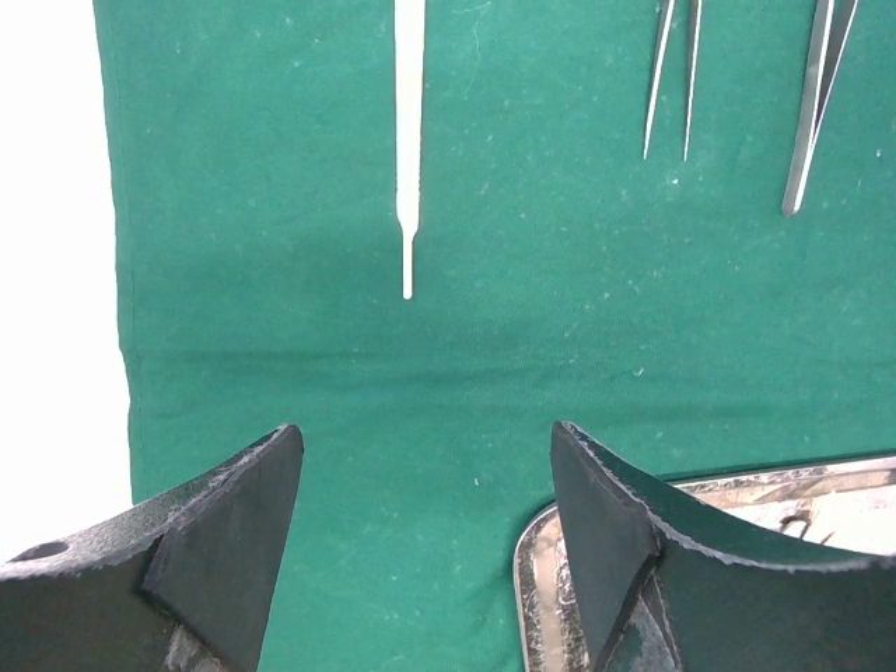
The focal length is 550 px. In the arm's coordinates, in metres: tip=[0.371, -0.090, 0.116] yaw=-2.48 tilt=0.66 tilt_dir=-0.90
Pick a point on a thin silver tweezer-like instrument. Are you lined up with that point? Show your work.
Thin silver tweezer-like instrument: pixel (829, 34)
Spot straight below the gripper: (437, 355)
Offset right in the picture ≈ 0.160 m
Offset up in the picture ≈ 0.136 m
Picture right, in the arm's axes = (cos(yaw), sin(yaw)) = (cos(-2.48), sin(-2.48)) = (-0.789, -0.614)
Picture up, in the arm's axes = (-sin(yaw), cos(yaw)) = (0.614, -0.789)
Move = offset right * picture right + offset up * picture up = 0.160 * (-0.789, -0.614) + 0.136 * (0.614, -0.789) = (-0.043, -0.206) m
New position = tip + move = (0.371, -0.090) + (-0.043, -0.206) = (0.328, -0.296) m
Length of the move = sqrt((-0.043)^2 + (-0.206)^2) = 0.210 m
Lined up (within 0.02 m)? 0.210 >= 0.02, so no
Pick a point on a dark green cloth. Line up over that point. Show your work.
Dark green cloth: pixel (608, 290)
Spot straight below the gripper: (437, 355)
Offset right in the picture ≈ 0.075 m
Offset up in the picture ≈ 0.030 m
Picture right, in the arm's axes = (cos(yaw), sin(yaw)) = (cos(-2.48), sin(-2.48)) = (-0.789, -0.614)
Picture up, in the arm's axes = (-sin(yaw), cos(yaw)) = (0.614, -0.789)
Move = offset right * picture right + offset up * picture up = 0.075 * (-0.789, -0.614) + 0.030 * (0.614, -0.789) = (-0.041, -0.070) m
New position = tip + move = (0.371, -0.090) + (-0.041, -0.070) = (0.330, -0.160) m
Length of the move = sqrt((-0.041)^2 + (-0.070)^2) = 0.081 m
Lined up already (within 0.02 m)? 0.081 >= 0.02, so no
